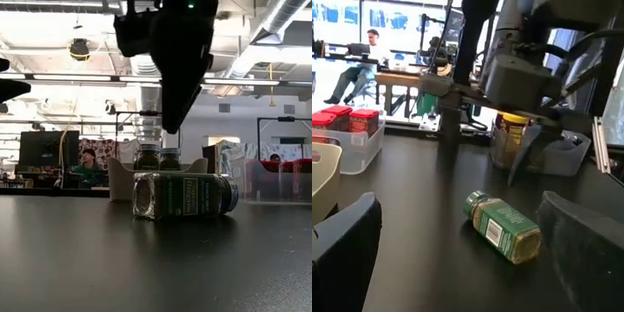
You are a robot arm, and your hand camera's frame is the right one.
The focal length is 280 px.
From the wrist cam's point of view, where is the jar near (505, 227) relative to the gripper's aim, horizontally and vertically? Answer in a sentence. Lining the jaws up with the jar near (505, 227) requires a translation of 0.075 metres right and 0.137 metres down.
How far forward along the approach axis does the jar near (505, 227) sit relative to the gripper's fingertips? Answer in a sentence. For the fingertips to be even with the jar near (505, 227), the arm must advance 0.192 metres.
